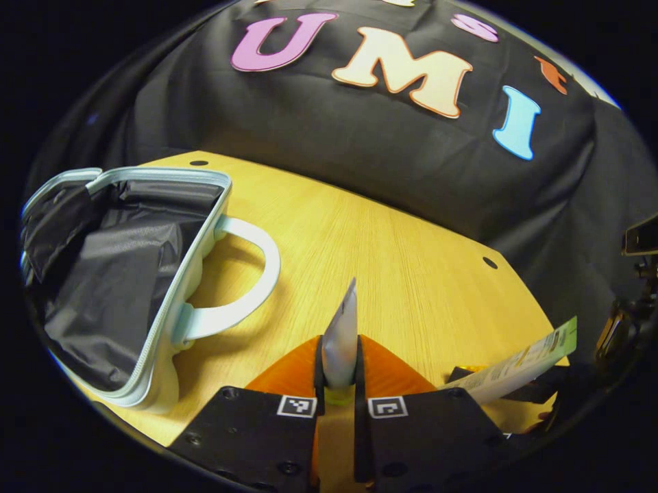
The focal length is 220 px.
Operator: Could you estimate how far pixel (214, 384) is from the camera?
A: 5 cm B: 26 cm C: 12 cm D: 56 cm
Robot: C
Operator: Estimate the camera's range to pixel (343, 285).
A: 26 cm B: 6 cm C: 12 cm D: 56 cm
Robot: A
Operator: Range to pixel (269, 371)?
A: 17 cm B: 5 cm C: 9 cm D: 31 cm
Robot: C
